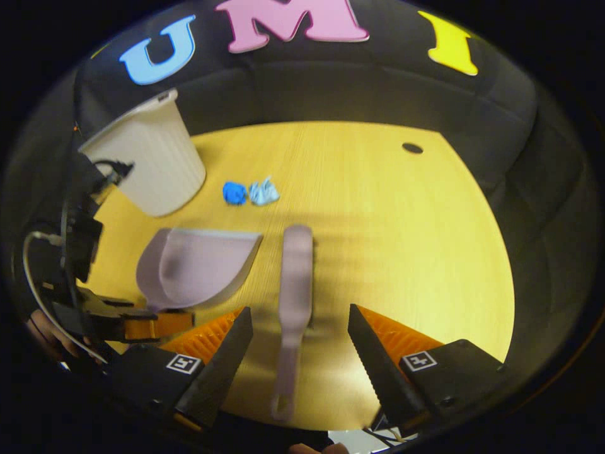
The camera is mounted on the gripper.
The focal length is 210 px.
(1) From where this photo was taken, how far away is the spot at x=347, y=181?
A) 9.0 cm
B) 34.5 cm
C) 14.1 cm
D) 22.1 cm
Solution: B
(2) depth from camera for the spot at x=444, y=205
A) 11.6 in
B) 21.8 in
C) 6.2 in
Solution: A
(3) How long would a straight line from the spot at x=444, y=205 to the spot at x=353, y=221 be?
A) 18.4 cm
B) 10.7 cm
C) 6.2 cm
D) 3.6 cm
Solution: A
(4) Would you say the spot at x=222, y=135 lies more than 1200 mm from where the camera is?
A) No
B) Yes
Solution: A
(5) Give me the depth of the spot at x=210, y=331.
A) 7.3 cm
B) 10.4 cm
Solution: B
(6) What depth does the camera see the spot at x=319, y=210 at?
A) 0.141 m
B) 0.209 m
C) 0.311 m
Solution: C
